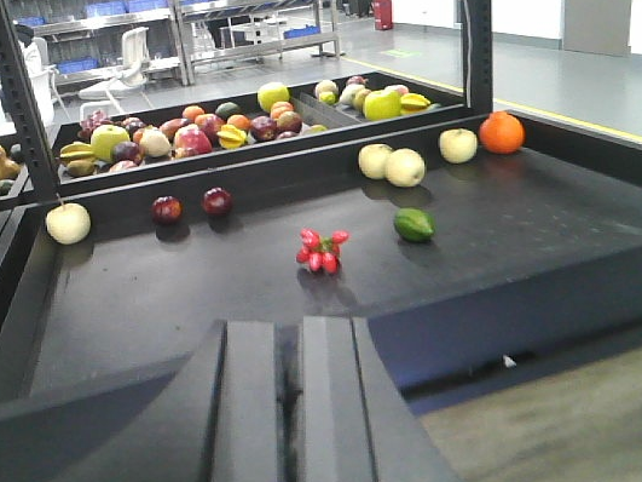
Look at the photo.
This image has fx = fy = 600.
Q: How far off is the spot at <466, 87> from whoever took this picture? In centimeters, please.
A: Depth: 143.9 centimeters.
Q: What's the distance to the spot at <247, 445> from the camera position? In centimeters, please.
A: 8.6 centimeters from the camera.
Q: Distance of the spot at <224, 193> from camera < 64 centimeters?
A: No.
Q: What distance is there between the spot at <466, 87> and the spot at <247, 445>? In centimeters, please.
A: I'd say 145.5 centimeters.
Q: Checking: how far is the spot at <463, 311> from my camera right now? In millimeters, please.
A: About 721 millimeters from the camera.
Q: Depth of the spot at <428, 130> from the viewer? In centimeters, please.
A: Estimated at 140.4 centimeters.
